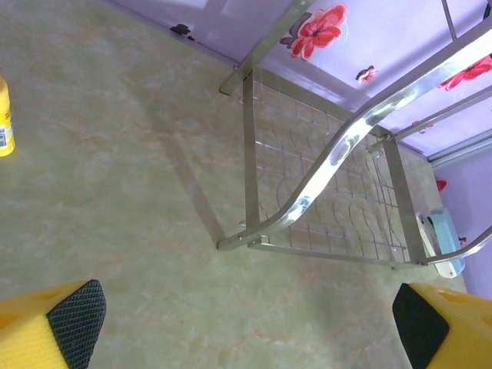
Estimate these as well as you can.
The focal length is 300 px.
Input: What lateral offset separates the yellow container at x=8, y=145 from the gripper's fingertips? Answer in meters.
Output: Left 0.237 m.
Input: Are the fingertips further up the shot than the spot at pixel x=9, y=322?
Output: Yes.
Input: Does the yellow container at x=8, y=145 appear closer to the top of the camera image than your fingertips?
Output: Yes.
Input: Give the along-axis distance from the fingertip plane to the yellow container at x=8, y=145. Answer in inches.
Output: ~7.9 in.
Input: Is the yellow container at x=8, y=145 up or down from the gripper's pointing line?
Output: Down.
